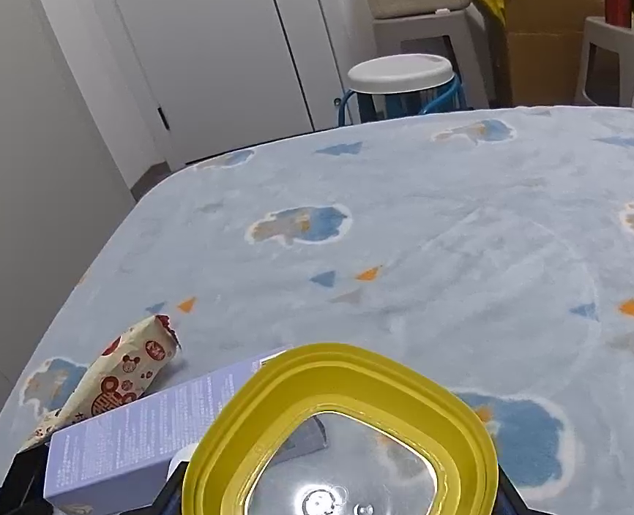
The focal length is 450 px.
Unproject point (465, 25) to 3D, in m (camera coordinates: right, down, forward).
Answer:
(0.417, -0.714, 1.167)

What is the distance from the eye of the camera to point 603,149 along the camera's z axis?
1.188 ft

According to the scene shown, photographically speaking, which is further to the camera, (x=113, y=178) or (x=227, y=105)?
(x=227, y=105)

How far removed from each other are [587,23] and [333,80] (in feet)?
3.231

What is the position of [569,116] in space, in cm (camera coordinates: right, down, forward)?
(27.6, -17.3, 43.4)

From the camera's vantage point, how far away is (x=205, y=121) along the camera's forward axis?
186.5cm

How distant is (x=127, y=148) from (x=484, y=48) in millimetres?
1430

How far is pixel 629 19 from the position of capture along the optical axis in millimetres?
827

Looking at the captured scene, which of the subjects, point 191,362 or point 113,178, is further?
point 113,178

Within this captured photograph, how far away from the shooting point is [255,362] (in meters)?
0.213

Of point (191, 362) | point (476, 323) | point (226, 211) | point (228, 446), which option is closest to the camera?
point (228, 446)

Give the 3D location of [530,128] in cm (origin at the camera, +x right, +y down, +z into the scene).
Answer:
(21.8, -14.6, 42.4)

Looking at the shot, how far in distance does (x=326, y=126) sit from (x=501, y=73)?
74.7 centimetres

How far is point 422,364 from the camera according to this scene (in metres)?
0.221

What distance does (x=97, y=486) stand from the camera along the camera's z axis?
0.177 m

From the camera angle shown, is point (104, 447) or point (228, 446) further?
point (104, 447)

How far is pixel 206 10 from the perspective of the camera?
155.2 centimetres

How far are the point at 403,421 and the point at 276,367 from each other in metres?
0.038

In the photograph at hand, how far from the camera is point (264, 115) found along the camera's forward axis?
1822 millimetres

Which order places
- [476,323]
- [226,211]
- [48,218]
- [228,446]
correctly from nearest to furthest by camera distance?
[228,446] → [476,323] → [226,211] → [48,218]

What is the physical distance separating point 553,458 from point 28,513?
0.887ft

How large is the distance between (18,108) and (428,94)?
0.875 metres

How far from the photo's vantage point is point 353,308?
10.58 inches
